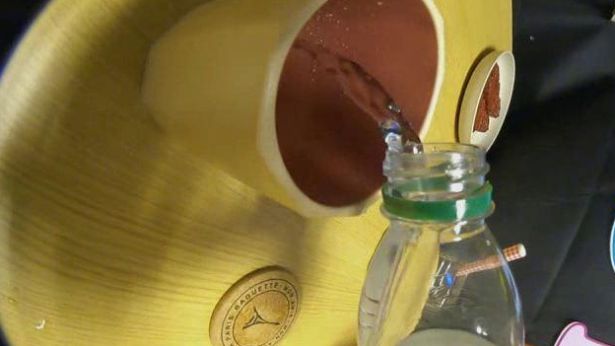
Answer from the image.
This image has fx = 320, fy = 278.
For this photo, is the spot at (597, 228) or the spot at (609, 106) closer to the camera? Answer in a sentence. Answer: The spot at (597, 228) is closer.
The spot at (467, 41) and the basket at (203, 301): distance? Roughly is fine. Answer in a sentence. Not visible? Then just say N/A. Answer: N/A
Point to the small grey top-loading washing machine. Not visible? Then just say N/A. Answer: N/A
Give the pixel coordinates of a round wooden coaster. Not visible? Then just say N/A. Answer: (255, 312)
